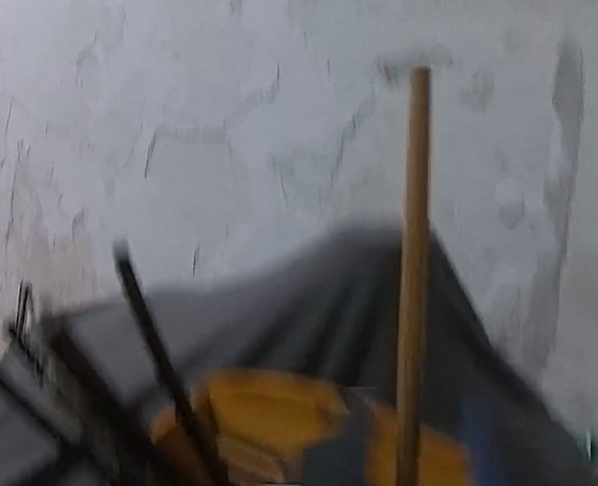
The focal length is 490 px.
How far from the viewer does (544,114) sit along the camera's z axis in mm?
340

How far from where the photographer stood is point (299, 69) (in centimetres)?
43.7

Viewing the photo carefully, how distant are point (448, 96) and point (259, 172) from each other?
198 mm

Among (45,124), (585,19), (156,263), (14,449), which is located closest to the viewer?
(14,449)

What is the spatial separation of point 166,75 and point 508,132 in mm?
370

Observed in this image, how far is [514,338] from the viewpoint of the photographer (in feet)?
1.27

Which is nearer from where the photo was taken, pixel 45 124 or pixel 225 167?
pixel 225 167

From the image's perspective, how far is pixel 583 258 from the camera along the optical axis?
1.133ft

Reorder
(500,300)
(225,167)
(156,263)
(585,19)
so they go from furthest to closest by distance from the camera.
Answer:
(156,263)
(225,167)
(500,300)
(585,19)

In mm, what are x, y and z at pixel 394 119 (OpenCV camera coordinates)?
(78, -106, 403)

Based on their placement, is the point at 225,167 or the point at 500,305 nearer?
the point at 500,305

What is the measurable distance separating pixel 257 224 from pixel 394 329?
0.877 ft

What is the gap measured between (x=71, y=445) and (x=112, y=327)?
0.11 metres

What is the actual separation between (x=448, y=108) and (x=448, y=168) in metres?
0.05

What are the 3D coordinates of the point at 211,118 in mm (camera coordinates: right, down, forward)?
(-95, -128, 498)

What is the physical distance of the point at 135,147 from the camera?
1.850 feet

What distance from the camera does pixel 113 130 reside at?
0.58 m

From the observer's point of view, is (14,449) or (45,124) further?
(45,124)

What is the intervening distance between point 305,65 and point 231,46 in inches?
3.58

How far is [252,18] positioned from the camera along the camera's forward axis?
1.480ft

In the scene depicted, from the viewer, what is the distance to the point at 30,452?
241 millimetres

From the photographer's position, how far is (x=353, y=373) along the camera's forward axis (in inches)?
9.90

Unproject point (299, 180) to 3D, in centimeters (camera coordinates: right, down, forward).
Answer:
(0.0, -5.8, 46.0)
